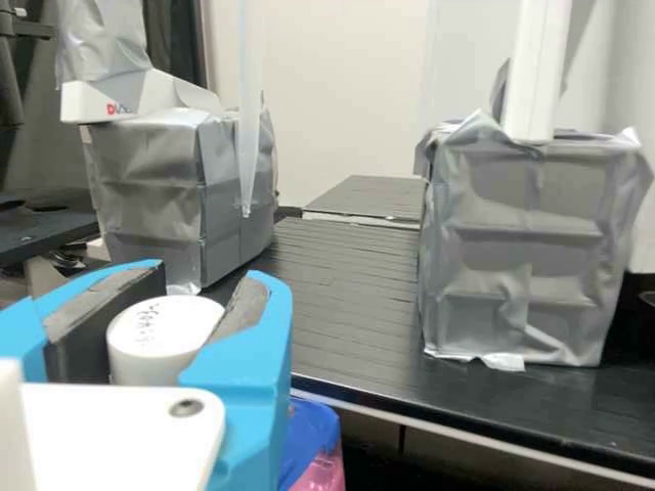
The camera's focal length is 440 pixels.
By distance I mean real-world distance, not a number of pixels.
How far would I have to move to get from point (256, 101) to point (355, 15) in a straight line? ~86.9 cm.
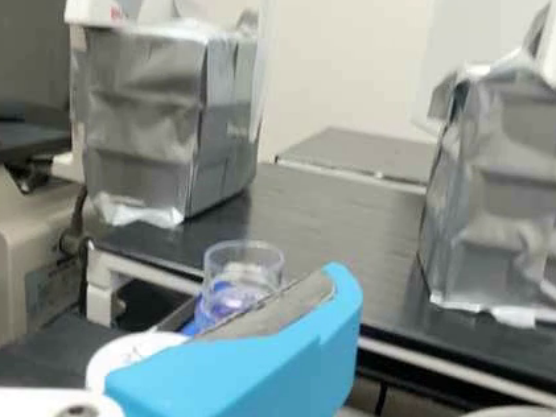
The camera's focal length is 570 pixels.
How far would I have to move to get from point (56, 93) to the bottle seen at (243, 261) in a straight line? ~125.8 cm.
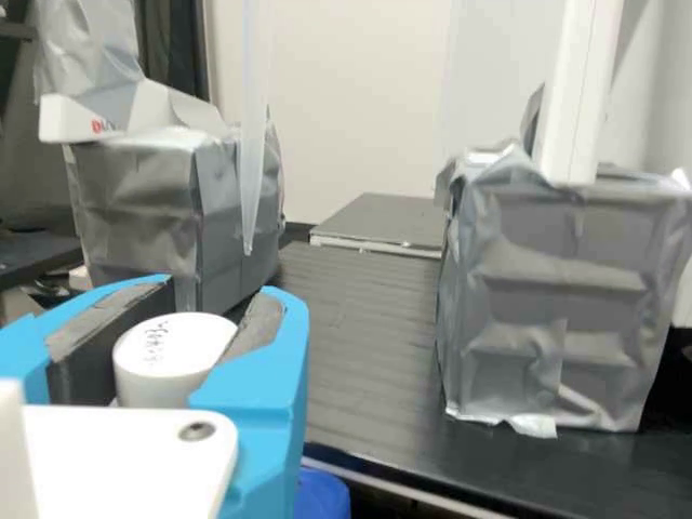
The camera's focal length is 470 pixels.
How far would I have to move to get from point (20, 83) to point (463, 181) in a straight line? ~112.2 cm.
